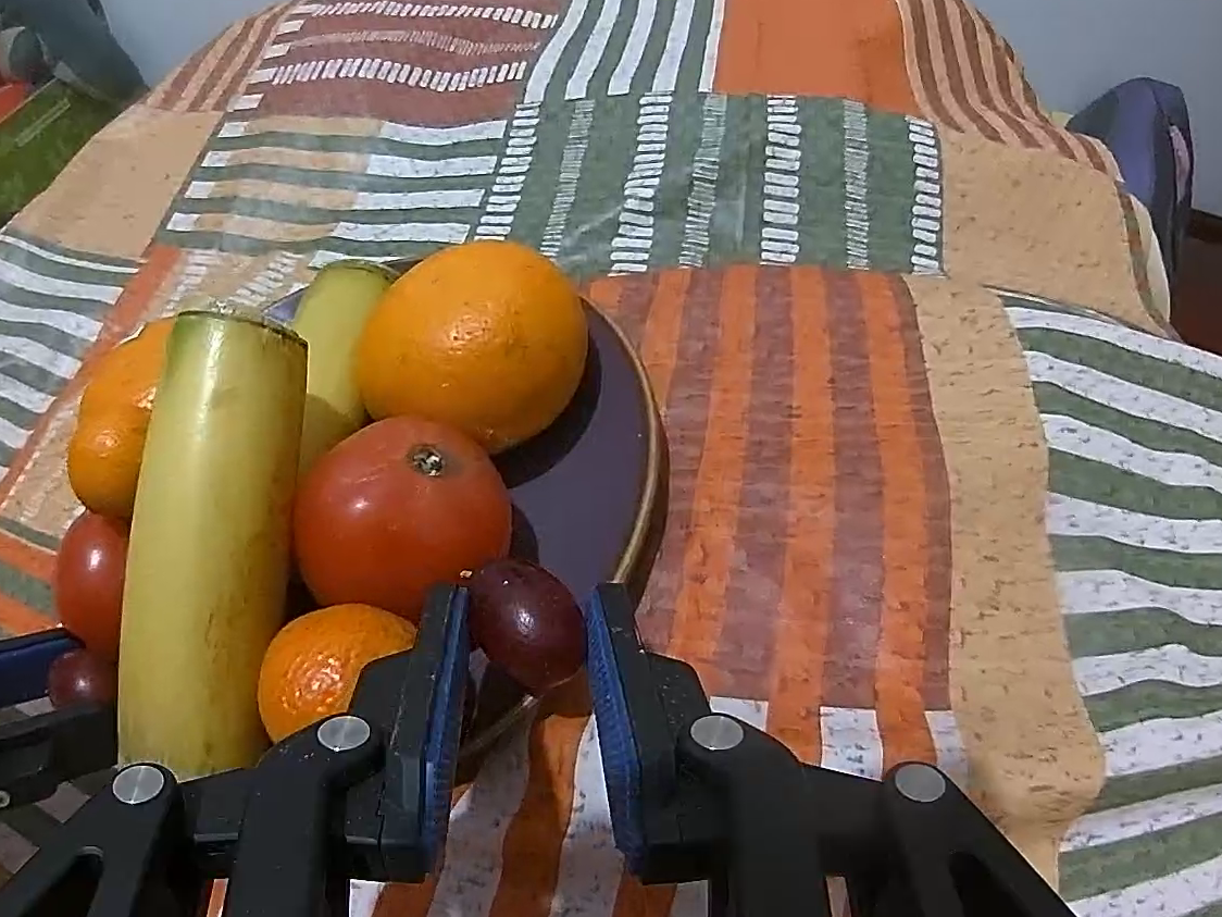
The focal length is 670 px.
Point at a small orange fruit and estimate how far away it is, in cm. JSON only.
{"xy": [311, 667], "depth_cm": 11.4}
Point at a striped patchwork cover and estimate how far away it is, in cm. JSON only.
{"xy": [975, 530], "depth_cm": 13.7}
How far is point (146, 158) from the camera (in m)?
0.365
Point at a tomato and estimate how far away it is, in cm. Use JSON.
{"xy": [408, 505], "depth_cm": 13.1}
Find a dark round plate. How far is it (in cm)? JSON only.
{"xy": [583, 485], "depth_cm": 16.4}
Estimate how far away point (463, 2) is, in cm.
38.3
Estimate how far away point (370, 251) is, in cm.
31.8
